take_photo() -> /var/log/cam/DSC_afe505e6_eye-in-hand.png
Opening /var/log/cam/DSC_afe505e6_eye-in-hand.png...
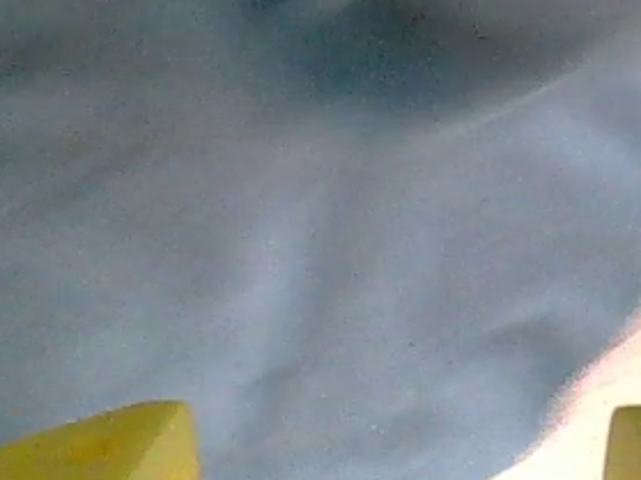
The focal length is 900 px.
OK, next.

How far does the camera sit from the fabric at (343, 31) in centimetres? 18.1 centimeters
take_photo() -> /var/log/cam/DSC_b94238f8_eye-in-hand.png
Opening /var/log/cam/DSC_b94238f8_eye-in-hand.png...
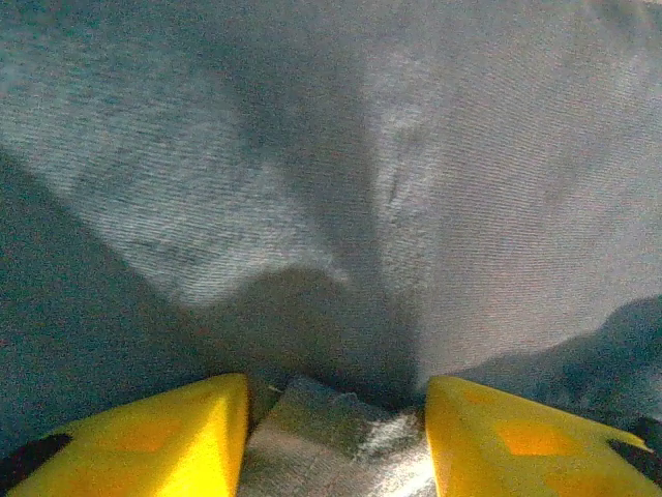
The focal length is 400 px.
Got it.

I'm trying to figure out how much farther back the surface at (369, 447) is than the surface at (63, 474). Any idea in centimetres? 3.6 centimeters
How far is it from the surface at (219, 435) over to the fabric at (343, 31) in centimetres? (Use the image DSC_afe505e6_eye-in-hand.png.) 10.3 centimeters
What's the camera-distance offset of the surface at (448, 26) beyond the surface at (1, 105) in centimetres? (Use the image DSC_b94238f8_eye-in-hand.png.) 2.7 centimeters
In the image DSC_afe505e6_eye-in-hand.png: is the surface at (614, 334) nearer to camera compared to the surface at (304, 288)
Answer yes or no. no
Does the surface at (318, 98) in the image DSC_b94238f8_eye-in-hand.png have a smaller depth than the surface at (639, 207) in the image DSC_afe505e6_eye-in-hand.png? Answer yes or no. yes
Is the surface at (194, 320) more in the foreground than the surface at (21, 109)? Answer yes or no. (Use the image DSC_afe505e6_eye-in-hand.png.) no
